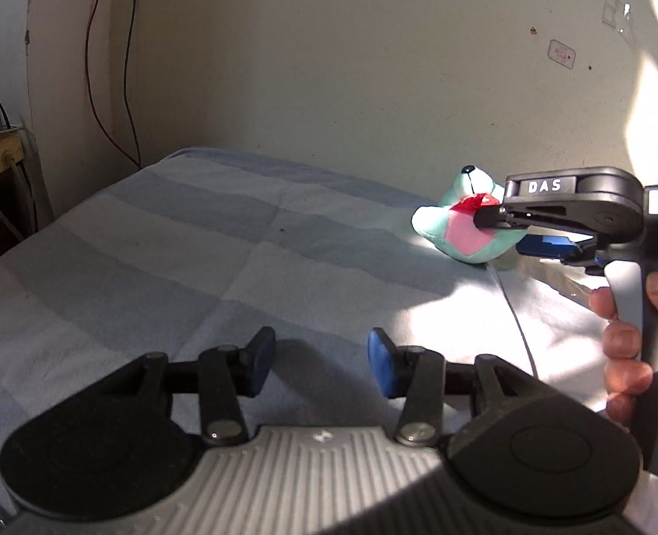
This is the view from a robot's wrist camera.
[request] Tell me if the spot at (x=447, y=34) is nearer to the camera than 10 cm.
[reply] Nope.
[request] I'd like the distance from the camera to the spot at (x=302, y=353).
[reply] The range from the camera to the spot at (x=302, y=353) is 16.8 cm.
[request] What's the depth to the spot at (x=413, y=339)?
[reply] Measured from the camera, the spot at (x=413, y=339) is 18.8 cm away.
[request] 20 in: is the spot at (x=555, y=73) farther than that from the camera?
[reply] Nope.
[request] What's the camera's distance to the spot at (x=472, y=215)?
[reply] The spot at (x=472, y=215) appears at a camera distance of 23.4 cm.
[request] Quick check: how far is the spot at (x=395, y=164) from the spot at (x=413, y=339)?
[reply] The real-world distance between the spot at (x=395, y=164) and the spot at (x=413, y=339) is approximately 23.7 cm.
